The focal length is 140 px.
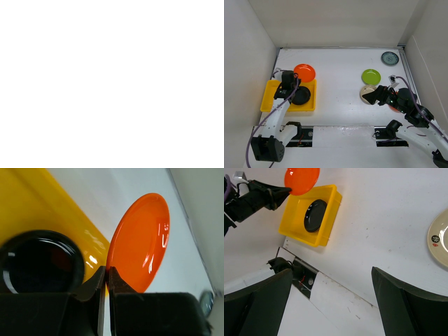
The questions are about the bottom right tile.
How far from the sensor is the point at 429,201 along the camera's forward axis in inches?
13.30

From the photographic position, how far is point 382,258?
1.291 ft

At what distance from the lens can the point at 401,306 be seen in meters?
0.082

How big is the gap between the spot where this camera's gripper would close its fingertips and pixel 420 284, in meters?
0.268

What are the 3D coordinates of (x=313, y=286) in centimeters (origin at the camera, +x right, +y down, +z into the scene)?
(-9.6, 13.6, 56.9)

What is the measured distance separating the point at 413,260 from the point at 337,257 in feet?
0.838

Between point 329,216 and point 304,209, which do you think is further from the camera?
point 304,209

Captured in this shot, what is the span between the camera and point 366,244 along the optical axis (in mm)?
437

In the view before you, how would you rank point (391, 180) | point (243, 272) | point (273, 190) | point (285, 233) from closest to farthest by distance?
point (391, 180)
point (273, 190)
point (285, 233)
point (243, 272)

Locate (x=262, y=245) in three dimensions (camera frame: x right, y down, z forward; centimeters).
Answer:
(-41.8, -4.0, 77.5)

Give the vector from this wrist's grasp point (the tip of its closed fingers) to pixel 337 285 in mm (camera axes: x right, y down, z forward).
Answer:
(6, 96, 336)

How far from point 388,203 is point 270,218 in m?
0.636

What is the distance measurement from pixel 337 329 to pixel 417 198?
456 mm

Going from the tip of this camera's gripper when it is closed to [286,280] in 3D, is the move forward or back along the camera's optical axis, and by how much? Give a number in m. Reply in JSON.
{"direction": "back", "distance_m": 0.018}

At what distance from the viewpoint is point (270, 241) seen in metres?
0.798

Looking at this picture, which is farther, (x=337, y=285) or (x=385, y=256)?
(x=337, y=285)

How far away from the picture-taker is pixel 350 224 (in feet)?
1.629

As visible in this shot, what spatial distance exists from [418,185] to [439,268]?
0.723 feet

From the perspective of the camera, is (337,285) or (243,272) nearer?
(337,285)

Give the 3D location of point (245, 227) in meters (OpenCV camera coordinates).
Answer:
(-0.464, -0.128, 0.699)

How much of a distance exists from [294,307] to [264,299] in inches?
23.61

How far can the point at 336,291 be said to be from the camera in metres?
0.484

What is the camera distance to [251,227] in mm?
715

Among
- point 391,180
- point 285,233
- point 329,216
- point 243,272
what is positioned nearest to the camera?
point 391,180

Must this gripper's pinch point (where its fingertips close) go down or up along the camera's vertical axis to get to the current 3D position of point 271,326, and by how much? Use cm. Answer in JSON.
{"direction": "down", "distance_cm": 3.5}

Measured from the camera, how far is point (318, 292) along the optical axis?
54.1cm

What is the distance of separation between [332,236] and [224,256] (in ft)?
1.831
